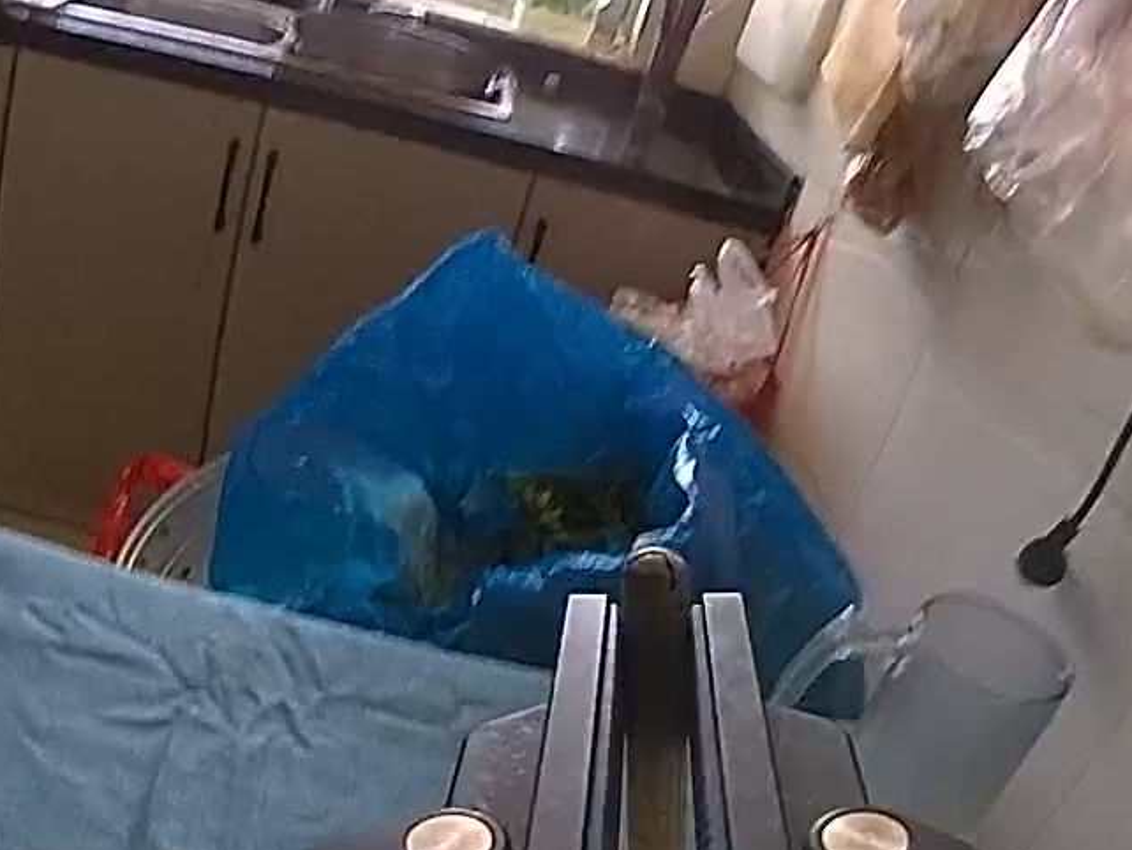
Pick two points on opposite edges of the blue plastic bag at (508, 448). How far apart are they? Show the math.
Physical size: about 40.3 cm
Edges: (285, 396), (818, 522)
Size in pixels = sqrt((818 - 285)^2 + (522 - 396)^2) = 548 px
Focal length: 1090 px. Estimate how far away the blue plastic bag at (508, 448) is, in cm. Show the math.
Distance = focal length * physical size / size in pixels = 1090 * 40.3 / 548 = 80.2 cm
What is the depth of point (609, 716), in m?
0.099
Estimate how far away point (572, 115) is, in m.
1.612
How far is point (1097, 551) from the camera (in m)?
0.677
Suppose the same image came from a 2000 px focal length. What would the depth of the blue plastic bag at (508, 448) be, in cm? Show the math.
Distance = focal length * physical size / size in pixels = 2000 * 40.3 / 548 = 147.1 cm
